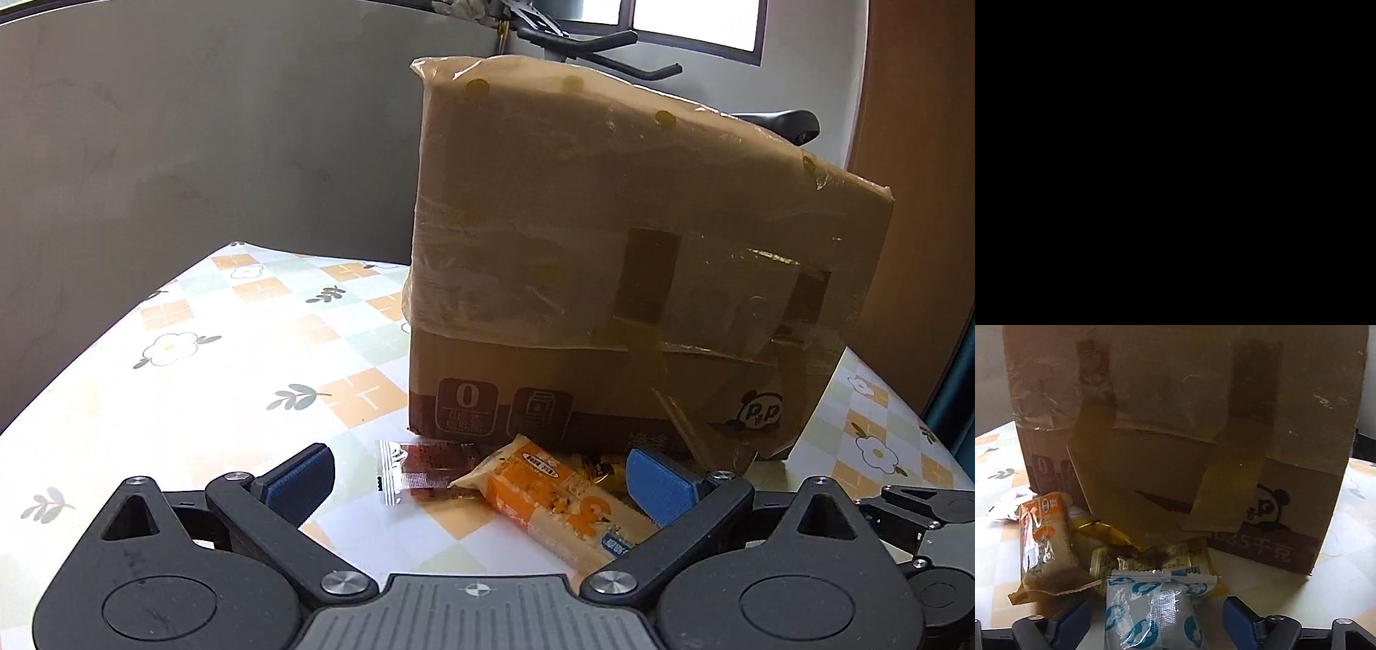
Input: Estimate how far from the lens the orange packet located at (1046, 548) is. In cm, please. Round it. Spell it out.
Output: Twenty centimetres
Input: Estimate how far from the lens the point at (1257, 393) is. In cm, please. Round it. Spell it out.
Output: Seventeen centimetres
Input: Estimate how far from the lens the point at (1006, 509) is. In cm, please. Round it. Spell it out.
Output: Thirty centimetres
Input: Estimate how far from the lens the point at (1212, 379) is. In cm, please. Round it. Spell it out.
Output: Eighteen centimetres
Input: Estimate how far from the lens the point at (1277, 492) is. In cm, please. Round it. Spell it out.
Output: Twenty centimetres
